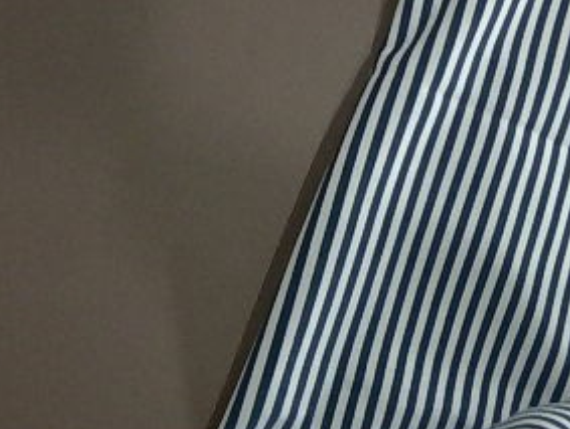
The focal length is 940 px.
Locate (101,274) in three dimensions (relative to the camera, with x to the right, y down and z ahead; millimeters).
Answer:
(-52, 17, 285)

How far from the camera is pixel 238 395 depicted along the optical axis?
0.952 ft

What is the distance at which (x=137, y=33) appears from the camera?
0.939 ft

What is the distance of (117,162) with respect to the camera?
28.5 cm

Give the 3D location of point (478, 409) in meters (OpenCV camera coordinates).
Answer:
(0.062, 0.063, 0.300)

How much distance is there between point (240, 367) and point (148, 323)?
31 mm

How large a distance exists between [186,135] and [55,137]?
3.7 centimetres

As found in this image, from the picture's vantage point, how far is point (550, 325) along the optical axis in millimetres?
302

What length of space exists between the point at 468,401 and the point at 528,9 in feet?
0.423

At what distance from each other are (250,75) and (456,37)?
0.066 meters

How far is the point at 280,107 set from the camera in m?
0.294

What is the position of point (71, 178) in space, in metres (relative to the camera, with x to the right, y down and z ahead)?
(-0.061, -0.011, 0.283)

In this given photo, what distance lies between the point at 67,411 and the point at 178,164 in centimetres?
7.7

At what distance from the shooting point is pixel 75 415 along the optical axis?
0.283 metres

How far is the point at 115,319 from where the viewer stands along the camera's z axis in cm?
28.6

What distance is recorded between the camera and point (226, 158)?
291 mm

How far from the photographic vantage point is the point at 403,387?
29.5 centimetres
